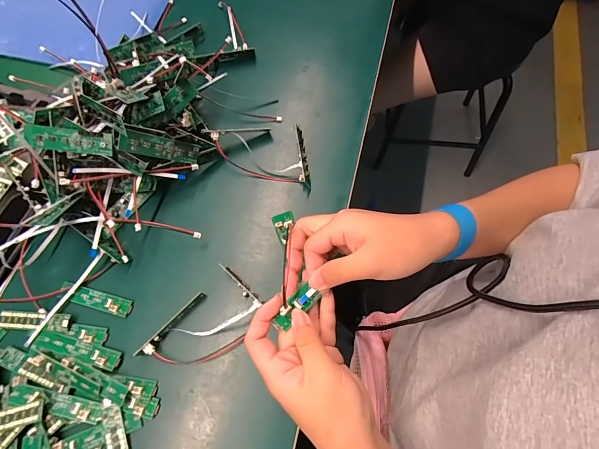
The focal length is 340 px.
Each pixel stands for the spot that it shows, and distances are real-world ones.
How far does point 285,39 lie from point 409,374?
45.8cm

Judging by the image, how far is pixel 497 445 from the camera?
0.199 meters

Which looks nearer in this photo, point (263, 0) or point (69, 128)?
point (69, 128)

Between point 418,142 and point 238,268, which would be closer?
point 238,268

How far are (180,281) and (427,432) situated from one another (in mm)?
278

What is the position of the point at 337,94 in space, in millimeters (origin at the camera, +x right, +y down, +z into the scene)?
(51, -177, 454)

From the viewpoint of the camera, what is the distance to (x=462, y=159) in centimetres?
114.8

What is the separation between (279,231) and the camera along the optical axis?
34.1 centimetres

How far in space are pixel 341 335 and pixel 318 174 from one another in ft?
0.959

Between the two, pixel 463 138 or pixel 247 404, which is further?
pixel 463 138

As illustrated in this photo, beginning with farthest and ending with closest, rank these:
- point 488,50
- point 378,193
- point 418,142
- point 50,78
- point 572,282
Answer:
point 378,193 > point 418,142 > point 488,50 > point 50,78 > point 572,282

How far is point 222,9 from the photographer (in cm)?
51.9

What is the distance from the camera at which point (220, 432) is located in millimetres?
310

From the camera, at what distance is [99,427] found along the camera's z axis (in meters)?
0.311

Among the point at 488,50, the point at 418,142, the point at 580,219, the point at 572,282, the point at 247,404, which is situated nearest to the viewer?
the point at 572,282

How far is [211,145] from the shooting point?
40.5 centimetres

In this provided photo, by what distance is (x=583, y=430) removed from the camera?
184mm

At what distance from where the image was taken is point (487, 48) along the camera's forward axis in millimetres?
727

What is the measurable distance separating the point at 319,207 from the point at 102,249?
242 mm

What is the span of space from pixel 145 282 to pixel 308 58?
1.192ft

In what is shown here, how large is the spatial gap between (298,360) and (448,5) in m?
0.778

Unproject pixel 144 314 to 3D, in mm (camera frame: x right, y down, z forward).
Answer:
(-163, 95, 353)

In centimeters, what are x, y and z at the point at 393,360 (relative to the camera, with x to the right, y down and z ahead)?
(11.1, 16.0, 39.8)
